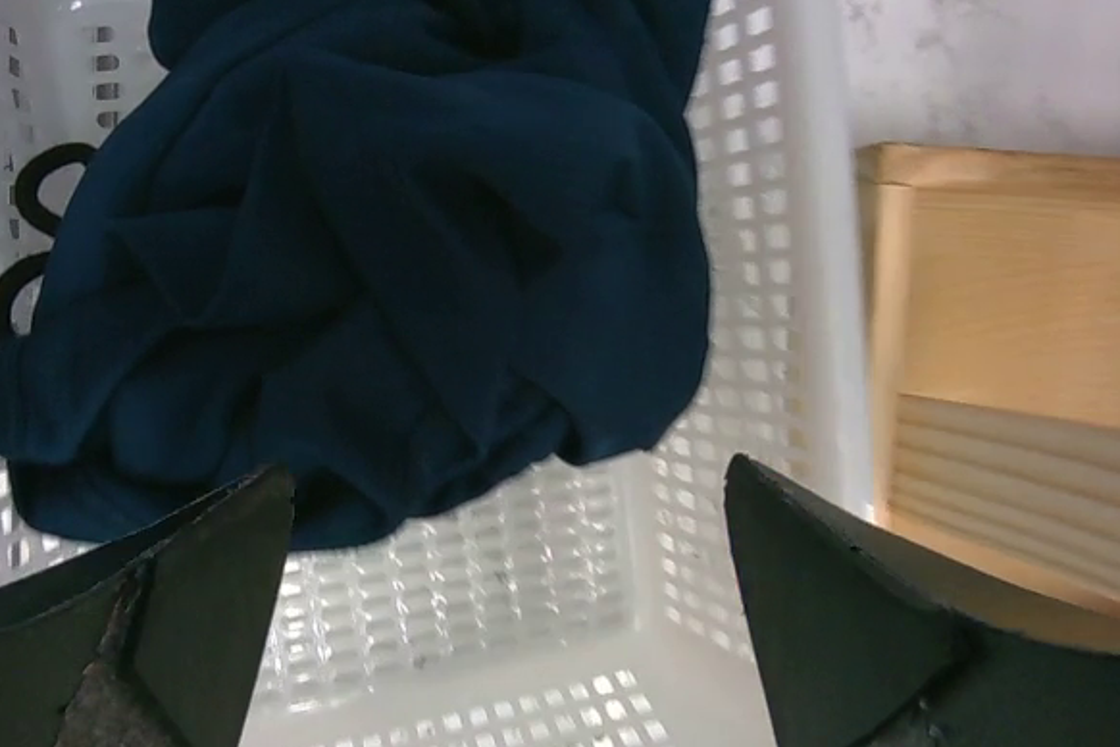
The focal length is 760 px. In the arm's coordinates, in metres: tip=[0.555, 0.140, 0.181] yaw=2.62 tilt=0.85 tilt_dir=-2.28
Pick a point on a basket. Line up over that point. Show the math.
Basket: at (524, 670)
Spot straight below the gripper: (473, 450)
Error right in the image ≈ 0.039 m
Error up in the image ≈ -0.110 m
Image right, in the arm's axes = (cos(yaw), sin(yaw)) = (cos(2.62), sin(2.62)) = (-0.867, 0.498)
Image up, in the arm's axes = (-sin(yaw), cos(yaw)) = (-0.498, -0.867)
Move = error right × image right + error up × image up = 0.039 × (-0.867, 0.498) + (-0.110) × (-0.498, -0.867) = (0.021, 0.115) m
Target = tip + move = (0.555, 0.140) + (0.021, 0.115) = (0.576, 0.255) m
Distance to move = √(0.021² + 0.115²) = 0.117 m
Already lined up (within 0.02 m)? 0.117 ≥ 0.02, so no
